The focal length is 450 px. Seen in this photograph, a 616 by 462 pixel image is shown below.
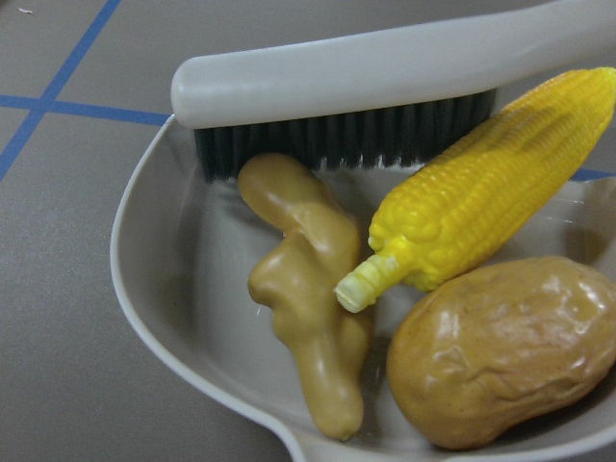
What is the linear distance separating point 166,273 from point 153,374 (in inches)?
1.81

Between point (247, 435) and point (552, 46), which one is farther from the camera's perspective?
point (247, 435)

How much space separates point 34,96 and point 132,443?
0.747 ft

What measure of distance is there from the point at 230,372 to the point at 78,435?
0.065 m

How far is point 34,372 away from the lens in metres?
0.196

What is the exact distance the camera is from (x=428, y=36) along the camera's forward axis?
157 millimetres

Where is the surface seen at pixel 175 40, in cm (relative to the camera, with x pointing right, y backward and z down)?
(-9.4, -31.5, -13.6)

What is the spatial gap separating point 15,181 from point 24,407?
0.128 m

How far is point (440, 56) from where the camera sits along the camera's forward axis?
15.5 centimetres

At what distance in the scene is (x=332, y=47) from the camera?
161mm

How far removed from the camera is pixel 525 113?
0.201 meters

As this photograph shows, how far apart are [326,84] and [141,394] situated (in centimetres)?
14.8

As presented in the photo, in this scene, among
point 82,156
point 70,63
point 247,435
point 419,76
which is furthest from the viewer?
point 70,63

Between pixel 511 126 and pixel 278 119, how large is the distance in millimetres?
103

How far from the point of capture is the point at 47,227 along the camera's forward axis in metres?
0.235

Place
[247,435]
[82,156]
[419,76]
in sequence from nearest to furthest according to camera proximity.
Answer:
[419,76] → [247,435] → [82,156]

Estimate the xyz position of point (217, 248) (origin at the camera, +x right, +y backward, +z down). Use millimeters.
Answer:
(-46, -227, 8)

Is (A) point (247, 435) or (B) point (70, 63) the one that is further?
(B) point (70, 63)

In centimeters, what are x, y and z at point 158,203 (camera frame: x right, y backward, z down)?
(-7.4, -22.2, -1.5)

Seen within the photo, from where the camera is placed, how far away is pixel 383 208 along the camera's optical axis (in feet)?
0.602

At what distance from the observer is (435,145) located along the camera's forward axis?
0.713ft

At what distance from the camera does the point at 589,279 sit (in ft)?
0.521

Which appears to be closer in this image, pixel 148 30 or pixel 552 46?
pixel 552 46
